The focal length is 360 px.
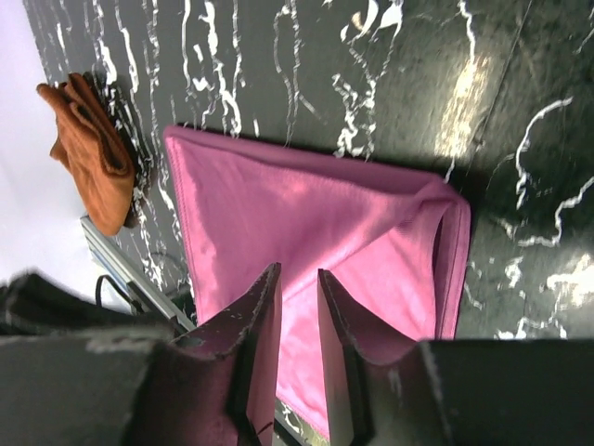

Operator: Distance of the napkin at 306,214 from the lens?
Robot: roughly 20.6 cm
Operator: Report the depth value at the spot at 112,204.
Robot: roughly 43.8 cm
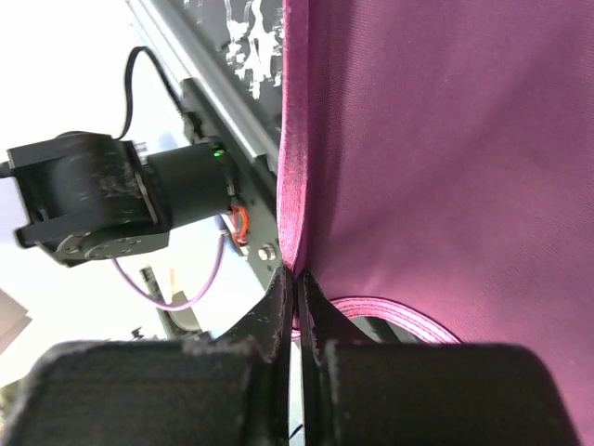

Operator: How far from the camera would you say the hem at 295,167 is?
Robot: roughly 12.7 cm
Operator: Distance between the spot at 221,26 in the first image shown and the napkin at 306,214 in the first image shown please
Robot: roughly 12.4 cm
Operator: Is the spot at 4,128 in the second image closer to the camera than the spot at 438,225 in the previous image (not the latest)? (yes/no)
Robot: no
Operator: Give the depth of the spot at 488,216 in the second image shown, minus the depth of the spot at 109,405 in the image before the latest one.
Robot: 11.1 cm
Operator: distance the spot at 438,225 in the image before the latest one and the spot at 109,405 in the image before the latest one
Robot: roughly 14.3 cm
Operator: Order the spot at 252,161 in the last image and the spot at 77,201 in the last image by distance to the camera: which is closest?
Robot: the spot at 77,201 in the last image
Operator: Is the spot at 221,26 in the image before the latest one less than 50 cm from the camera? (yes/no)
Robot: yes
